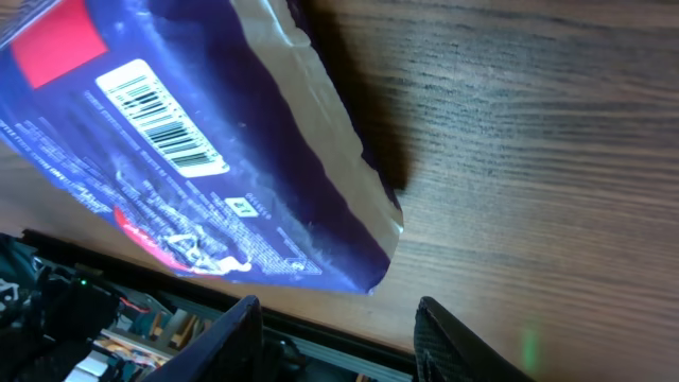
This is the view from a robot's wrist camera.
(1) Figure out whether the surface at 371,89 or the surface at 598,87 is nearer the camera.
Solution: the surface at 598,87
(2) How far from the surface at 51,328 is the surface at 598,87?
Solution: approx. 0.516 m
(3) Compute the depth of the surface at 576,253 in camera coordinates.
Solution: approx. 0.150 m
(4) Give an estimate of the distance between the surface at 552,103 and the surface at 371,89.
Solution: approx. 0.057 m
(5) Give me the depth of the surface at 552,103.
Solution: approx. 0.104 m
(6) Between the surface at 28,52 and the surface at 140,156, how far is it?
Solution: approx. 0.032 m
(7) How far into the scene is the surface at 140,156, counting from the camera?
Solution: approx. 0.090 m
